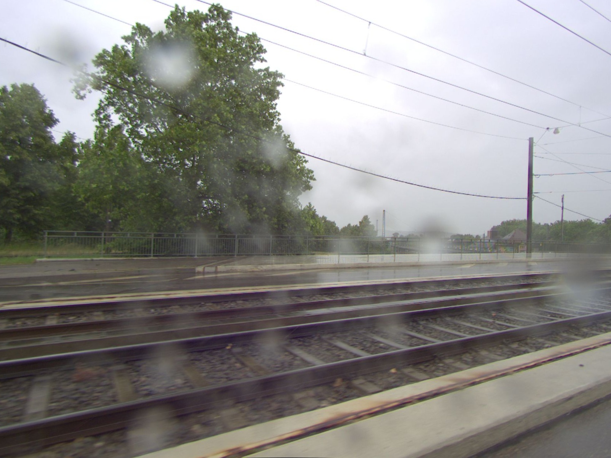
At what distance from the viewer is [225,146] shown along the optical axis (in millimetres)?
19492

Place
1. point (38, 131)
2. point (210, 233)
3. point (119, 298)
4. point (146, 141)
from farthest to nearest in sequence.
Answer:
point (38, 131), point (210, 233), point (146, 141), point (119, 298)

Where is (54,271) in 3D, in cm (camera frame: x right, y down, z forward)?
(-852, 140, 1238)

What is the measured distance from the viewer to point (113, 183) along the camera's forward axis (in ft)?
54.3

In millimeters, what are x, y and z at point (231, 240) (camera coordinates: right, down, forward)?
(-4442, 668, 22210)

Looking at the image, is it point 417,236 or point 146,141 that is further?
point 417,236

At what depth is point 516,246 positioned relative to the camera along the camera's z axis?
121 feet

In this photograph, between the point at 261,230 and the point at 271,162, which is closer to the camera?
the point at 271,162

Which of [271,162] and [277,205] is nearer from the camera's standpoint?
[271,162]

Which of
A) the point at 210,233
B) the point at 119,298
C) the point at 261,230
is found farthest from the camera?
the point at 210,233

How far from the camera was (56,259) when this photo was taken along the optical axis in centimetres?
1631

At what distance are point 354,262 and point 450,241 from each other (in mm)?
14675

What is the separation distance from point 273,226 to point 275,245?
10.1 feet

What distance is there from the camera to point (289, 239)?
972 inches

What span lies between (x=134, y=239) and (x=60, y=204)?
16.0 m

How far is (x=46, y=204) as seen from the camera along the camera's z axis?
27.1 metres

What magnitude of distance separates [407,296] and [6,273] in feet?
40.6

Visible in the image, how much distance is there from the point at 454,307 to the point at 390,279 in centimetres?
323

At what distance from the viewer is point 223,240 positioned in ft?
73.3

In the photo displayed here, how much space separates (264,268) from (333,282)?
7456 mm

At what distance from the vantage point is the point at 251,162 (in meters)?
19.3

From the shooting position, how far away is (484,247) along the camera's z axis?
3421 centimetres

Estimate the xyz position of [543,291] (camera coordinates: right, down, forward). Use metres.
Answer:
(6.03, 1.54, 9.83)
